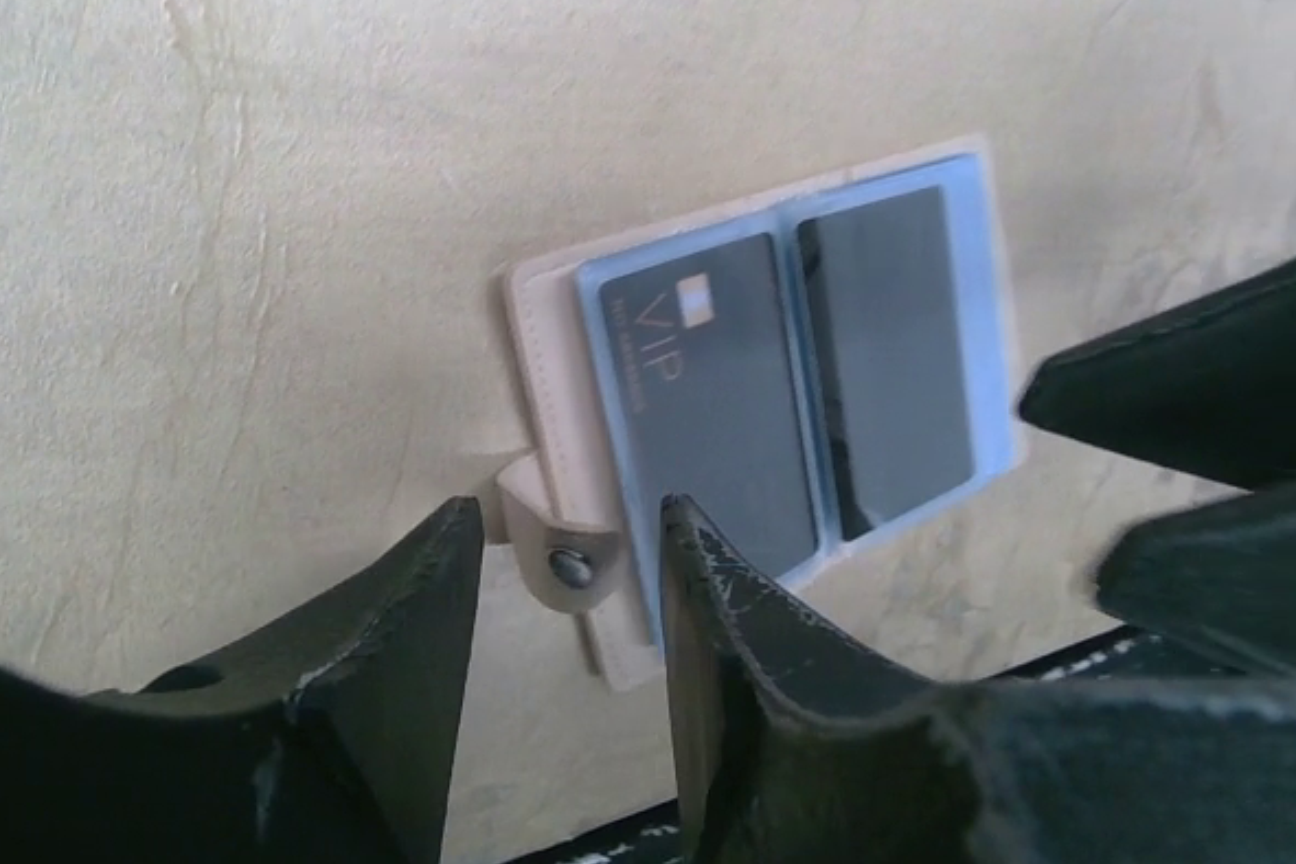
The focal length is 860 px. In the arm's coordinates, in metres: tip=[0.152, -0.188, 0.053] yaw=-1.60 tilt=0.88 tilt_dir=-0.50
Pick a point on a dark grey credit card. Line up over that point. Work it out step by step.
Dark grey credit card: pixel (696, 321)
Where the gripper would land: (482, 474)
Gap right in the image ≈ 0.047 m
Gap up in the image ≈ 0.033 m
Image right, in the arm's axes = (cos(yaw), sin(yaw)) = (cos(-1.60), sin(-1.60)) = (-0.029, -1.000)
Image up, in the arm's axes = (-sin(yaw), cos(yaw)) = (1.000, -0.029)
Move = gap right · image right + gap up · image up = 0.047 · (-0.029, -1.000) + 0.033 · (1.000, -0.029) = (0.032, -0.048) m
New position = tip + move = (0.152, -0.188) + (0.032, -0.048) = (0.184, -0.236) m
Distance to move = √(0.032² + (-0.048)²) = 0.058 m
Lined up to begin with (within 0.02 m)? 0.058 ≥ 0.02, so no
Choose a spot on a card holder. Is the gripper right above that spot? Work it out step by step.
Card holder: pixel (788, 354)
Where the gripper would land: (482, 474)
Gap right in the image ≈ 0.074 m
Gap up in the image ≈ 0.025 m
Image right, in the arm's axes = (cos(yaw), sin(yaw)) = (cos(-1.60), sin(-1.60)) = (-0.029, -1.000)
Image up, in the arm's axes = (-sin(yaw), cos(yaw)) = (1.000, -0.029)
Move = gap right · image right + gap up · image up = 0.074 · (-0.029, -1.000) + 0.025 · (1.000, -0.029) = (0.023, -0.075) m
New position = tip + move = (0.152, -0.188) + (0.023, -0.075) = (0.175, -0.263) m
Distance to move = √(0.023² + (-0.075)²) = 0.078 m
Lined up (within 0.02 m)? 0.078 ≥ 0.02, so no
